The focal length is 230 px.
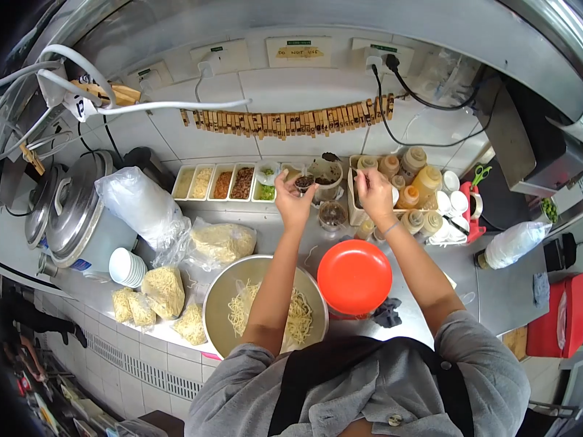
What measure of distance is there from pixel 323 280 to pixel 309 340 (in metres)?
0.19

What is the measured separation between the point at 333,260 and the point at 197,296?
1.441ft

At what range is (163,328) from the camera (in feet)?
1.85

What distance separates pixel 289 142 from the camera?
62.9 cm

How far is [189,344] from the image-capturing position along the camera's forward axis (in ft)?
1.71

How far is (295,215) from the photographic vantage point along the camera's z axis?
46.8 cm

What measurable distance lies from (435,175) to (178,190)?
2.547ft

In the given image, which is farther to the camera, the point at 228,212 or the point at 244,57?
the point at 228,212

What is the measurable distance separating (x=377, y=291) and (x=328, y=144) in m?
0.41

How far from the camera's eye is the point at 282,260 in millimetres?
436

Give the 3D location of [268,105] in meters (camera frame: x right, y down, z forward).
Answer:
(-0.058, -0.268, 0.484)

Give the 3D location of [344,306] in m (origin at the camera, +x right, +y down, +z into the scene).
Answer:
(0.112, 0.193, 0.455)

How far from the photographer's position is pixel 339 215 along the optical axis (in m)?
0.65

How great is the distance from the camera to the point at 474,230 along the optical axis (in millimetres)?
536

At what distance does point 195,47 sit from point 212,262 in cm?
52.5

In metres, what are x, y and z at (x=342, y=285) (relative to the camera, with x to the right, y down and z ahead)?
(0.109, 0.144, 0.459)

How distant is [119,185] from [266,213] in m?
0.46

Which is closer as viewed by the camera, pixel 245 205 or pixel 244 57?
pixel 244 57

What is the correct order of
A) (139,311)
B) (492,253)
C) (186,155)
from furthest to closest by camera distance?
(186,155), (139,311), (492,253)

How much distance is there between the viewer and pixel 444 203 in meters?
0.57

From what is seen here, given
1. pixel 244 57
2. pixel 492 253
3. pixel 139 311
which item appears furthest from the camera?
pixel 139 311

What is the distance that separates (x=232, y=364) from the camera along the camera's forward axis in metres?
0.26

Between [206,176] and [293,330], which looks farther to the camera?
[206,176]
